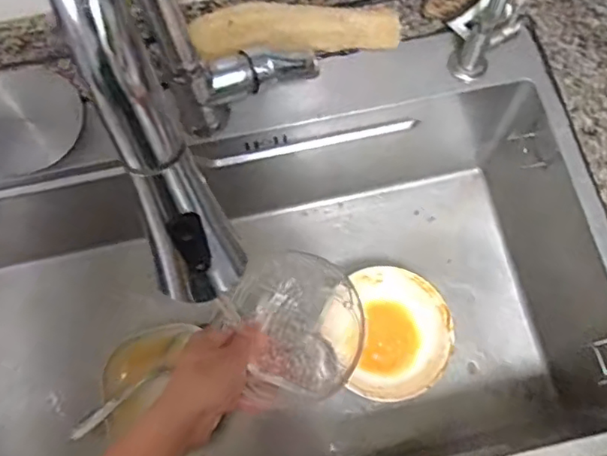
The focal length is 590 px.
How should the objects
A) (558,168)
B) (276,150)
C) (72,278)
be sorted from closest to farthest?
(558,168) → (276,150) → (72,278)

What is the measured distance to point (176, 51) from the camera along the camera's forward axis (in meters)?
0.498

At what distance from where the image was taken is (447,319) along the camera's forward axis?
26.99 inches

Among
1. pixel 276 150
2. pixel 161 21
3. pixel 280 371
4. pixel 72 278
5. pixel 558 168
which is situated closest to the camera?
pixel 161 21

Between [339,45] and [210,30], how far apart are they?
13.4cm

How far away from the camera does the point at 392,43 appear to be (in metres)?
0.620

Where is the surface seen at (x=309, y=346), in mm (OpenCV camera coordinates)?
(5, 108, 540)

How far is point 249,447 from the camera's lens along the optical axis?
2.360 feet

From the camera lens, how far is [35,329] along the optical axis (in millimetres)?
747

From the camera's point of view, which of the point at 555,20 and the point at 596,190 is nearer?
the point at 596,190

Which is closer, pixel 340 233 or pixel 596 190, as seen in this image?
pixel 596 190

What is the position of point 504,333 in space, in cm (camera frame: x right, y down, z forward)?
(25.4, 13.3, 73.8)

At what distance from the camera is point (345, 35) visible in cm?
61.2

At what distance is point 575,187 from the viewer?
58.1 cm

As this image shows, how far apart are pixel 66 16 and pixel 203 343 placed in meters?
0.305

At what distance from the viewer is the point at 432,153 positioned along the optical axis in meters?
0.806

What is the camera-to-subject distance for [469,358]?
2.441 feet

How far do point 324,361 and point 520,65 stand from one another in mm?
385

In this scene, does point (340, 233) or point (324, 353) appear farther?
point (340, 233)

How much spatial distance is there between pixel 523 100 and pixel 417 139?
0.176 meters

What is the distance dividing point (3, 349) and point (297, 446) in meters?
0.373

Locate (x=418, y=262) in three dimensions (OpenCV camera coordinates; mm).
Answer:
(156, 46, 797)

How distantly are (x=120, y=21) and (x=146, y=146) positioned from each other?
0.177ft
